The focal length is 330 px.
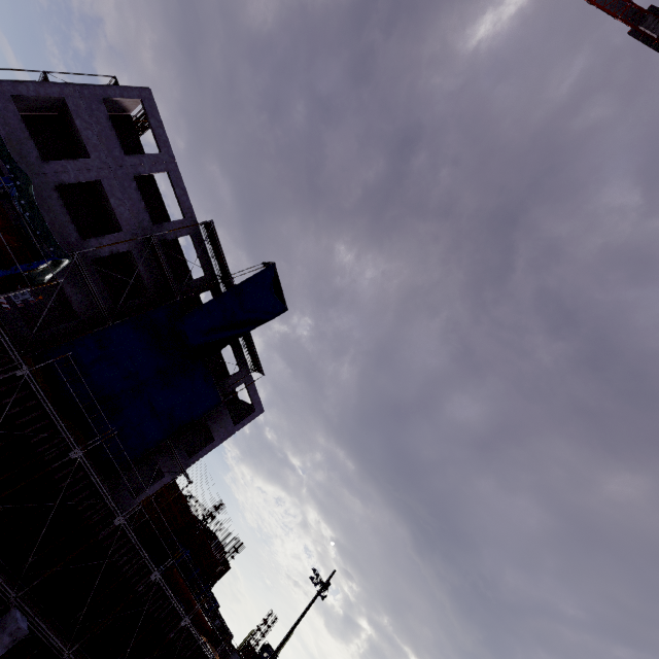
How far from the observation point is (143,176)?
23.7 m

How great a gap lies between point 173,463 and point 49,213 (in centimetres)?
1713

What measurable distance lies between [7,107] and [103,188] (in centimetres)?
471

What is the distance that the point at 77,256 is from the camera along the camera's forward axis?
1689cm

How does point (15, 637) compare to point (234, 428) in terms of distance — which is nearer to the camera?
point (15, 637)

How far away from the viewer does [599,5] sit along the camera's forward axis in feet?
160

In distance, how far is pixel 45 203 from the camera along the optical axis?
17.0 meters

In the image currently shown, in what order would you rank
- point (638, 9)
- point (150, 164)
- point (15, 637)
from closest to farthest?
1. point (15, 637)
2. point (150, 164)
3. point (638, 9)

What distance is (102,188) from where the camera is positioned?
66.6 feet

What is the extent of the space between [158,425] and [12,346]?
10260 mm

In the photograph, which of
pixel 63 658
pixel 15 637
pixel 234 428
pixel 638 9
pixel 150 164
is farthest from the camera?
pixel 638 9

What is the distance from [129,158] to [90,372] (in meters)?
12.6

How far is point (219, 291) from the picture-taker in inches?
969

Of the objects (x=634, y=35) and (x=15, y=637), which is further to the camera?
(x=634, y=35)

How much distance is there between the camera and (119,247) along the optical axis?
64.4 feet

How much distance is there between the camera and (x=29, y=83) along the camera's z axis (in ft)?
53.0

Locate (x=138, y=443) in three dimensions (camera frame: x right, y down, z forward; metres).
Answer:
(-11.53, 6.87, 19.89)

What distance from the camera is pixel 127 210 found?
1972 centimetres

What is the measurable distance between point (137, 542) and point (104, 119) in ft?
73.3

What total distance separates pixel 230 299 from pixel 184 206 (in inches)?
268

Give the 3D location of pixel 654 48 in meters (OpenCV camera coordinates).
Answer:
(46.86, -40.48, 47.53)

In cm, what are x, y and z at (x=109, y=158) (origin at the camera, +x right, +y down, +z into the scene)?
(-1256, -980, 1883)

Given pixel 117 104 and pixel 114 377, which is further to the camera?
pixel 117 104
